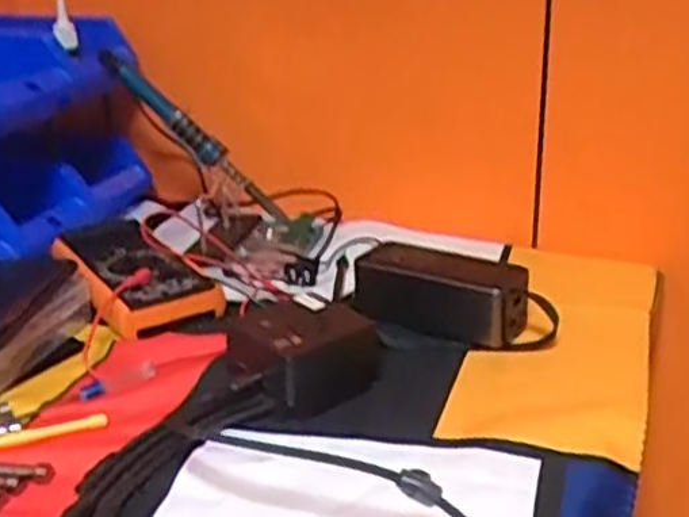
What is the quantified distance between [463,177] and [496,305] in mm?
255

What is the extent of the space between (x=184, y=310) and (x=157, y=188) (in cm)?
31.6

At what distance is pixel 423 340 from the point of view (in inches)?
27.25

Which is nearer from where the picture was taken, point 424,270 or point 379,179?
point 424,270

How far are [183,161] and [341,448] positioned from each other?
487 mm

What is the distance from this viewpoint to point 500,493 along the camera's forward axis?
528mm

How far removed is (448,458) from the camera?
1.828 feet

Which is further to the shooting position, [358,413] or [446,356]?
[446,356]

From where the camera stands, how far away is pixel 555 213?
81.3cm

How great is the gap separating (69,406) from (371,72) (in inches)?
15.86

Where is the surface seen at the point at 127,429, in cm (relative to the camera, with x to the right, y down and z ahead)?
(-13.7, 10.8, 59.4)

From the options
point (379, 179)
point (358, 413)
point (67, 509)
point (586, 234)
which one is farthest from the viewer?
point (379, 179)

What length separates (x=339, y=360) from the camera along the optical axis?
617 millimetres

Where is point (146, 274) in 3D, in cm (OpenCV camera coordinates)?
(-15.5, 1.2, 73.7)

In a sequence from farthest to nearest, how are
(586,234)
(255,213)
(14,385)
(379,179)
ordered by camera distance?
(379,179) > (255,213) > (586,234) > (14,385)

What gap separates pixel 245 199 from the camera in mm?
891

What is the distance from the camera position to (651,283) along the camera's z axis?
2.703 ft

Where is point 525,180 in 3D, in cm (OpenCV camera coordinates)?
(16.1, -6.9, 82.3)

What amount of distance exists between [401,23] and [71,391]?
37.1 centimetres

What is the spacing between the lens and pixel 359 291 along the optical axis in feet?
2.439

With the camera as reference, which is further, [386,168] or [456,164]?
[386,168]

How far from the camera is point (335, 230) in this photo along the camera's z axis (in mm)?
887

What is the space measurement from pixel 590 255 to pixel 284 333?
1.158ft
